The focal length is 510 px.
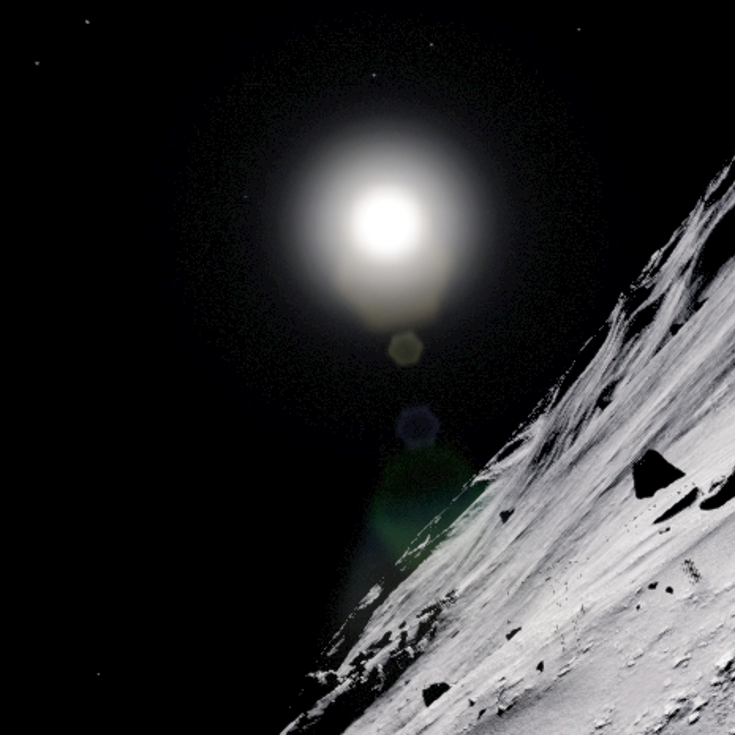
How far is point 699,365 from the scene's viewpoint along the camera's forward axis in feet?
81.5

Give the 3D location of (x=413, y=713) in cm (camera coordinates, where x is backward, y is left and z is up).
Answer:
(-2315, -229, -1634)

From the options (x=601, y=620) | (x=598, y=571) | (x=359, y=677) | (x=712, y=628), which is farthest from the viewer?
(x=359, y=677)

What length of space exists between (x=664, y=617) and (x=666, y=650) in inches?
13.6

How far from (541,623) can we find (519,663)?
1278 mm

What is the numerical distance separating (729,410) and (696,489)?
33.3ft

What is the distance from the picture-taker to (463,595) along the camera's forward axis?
39657 mm

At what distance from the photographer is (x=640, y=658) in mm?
2373

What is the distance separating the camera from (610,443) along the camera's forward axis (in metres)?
33.4

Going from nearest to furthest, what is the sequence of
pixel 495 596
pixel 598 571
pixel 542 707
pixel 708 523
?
pixel 542 707 < pixel 708 523 < pixel 598 571 < pixel 495 596

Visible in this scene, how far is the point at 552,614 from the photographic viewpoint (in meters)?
4.94

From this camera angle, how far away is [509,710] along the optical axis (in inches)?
120

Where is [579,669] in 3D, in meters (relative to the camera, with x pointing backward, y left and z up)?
(-2.80, -1.25, -1.77)

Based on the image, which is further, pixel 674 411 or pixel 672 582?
pixel 674 411

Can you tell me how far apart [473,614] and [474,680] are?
97.4 ft

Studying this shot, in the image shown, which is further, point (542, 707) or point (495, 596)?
point (495, 596)

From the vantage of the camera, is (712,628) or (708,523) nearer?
(712,628)

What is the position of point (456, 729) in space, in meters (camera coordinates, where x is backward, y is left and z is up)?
(-3.49, -0.65, -2.60)

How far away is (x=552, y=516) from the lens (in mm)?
32992

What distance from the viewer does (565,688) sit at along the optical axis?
273cm

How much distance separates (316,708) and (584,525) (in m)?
29.9

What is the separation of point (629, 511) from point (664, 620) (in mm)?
13697

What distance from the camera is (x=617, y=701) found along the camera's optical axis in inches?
86.9
